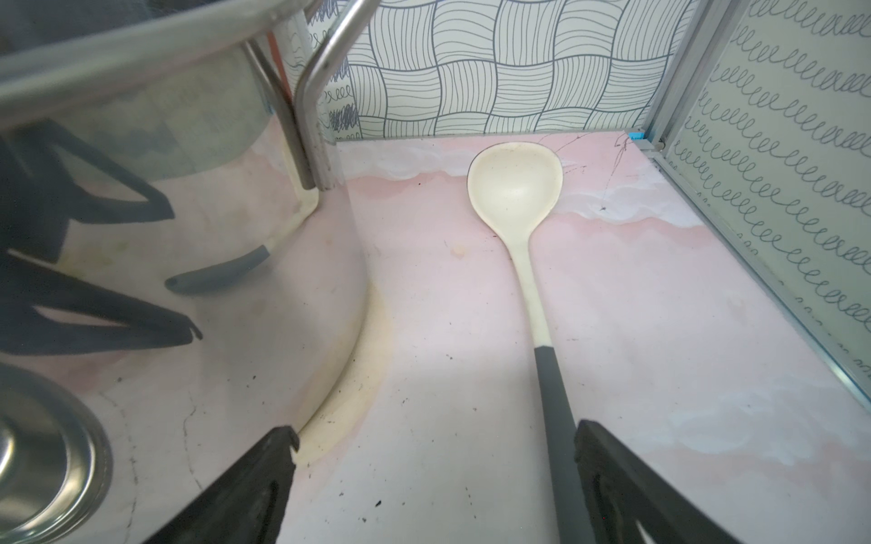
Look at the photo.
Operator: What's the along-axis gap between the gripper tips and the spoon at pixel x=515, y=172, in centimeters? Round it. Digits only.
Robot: 20
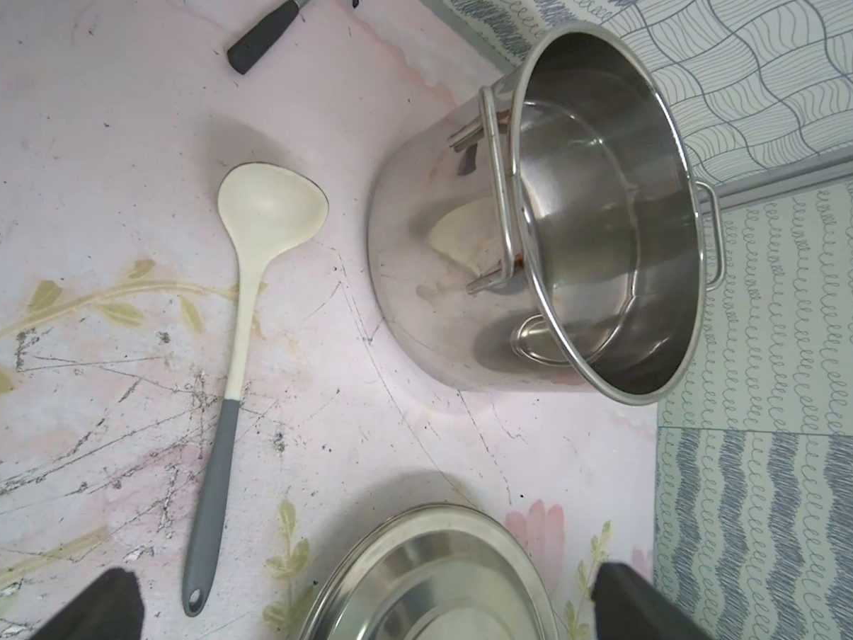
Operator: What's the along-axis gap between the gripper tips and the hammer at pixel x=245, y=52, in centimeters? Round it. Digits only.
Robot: 35
